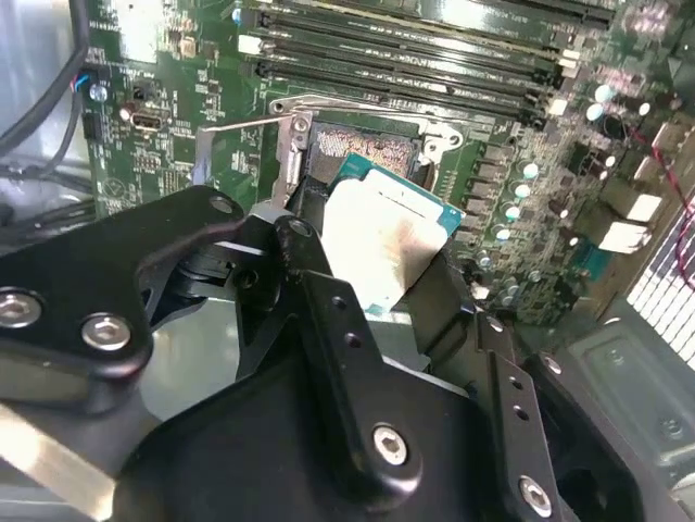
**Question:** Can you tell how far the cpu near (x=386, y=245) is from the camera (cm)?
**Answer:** It's about 14.9 cm away.

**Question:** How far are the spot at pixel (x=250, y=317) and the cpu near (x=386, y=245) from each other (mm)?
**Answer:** Around 58 mm, point to point.

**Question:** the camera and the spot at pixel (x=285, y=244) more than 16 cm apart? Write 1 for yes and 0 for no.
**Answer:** 0

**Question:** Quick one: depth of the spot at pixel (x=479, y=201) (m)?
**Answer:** It's roughly 0.245 m from the lens.

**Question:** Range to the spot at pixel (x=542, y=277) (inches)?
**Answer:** Depth: 11.2 in.

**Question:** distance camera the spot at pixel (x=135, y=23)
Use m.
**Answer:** Roughly 0.195 m.

